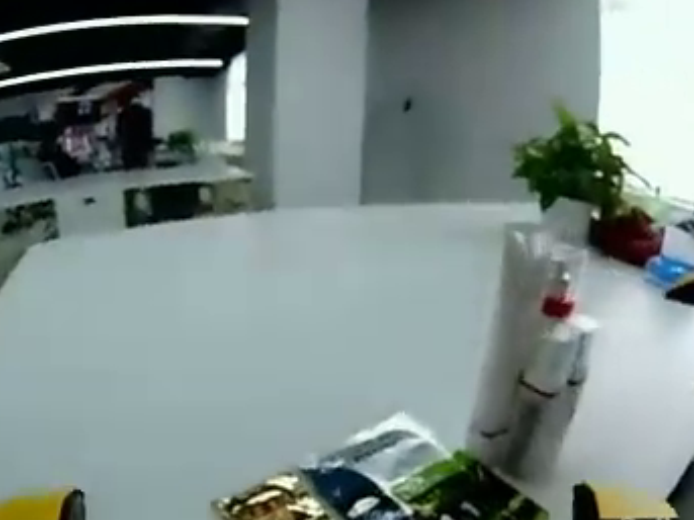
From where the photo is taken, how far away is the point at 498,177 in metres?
2.791

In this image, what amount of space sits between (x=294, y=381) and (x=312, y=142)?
105.81 inches

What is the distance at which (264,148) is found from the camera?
2893mm

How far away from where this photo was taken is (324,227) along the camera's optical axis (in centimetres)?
108.0

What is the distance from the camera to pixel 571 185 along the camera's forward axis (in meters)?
0.961

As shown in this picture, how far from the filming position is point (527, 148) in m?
1.121

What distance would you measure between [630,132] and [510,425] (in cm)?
243.9

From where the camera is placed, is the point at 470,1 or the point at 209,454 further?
the point at 470,1

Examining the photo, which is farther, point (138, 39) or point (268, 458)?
point (138, 39)

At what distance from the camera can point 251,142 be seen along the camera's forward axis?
3013 mm

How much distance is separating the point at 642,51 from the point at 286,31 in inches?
86.57

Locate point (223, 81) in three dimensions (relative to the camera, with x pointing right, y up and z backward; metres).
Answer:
(-1.485, 2.257, -4.881)

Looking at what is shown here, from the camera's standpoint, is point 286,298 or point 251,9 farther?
point 251,9

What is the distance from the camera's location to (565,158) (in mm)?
1032

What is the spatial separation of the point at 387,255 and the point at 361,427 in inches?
21.08

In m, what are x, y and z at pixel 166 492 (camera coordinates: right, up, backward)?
(-0.124, -0.159, -0.246)

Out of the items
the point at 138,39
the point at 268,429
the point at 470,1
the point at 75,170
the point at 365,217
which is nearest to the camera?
the point at 268,429

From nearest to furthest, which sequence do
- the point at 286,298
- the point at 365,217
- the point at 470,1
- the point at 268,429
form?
1. the point at 268,429
2. the point at 286,298
3. the point at 365,217
4. the point at 470,1

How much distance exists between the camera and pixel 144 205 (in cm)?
293.3

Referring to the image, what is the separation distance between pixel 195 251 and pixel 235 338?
408mm

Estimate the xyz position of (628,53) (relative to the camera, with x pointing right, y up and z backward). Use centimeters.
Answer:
(162.8, 123.9, -188.1)

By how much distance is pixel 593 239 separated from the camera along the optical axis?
1.097m

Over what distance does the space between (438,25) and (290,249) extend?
2891mm
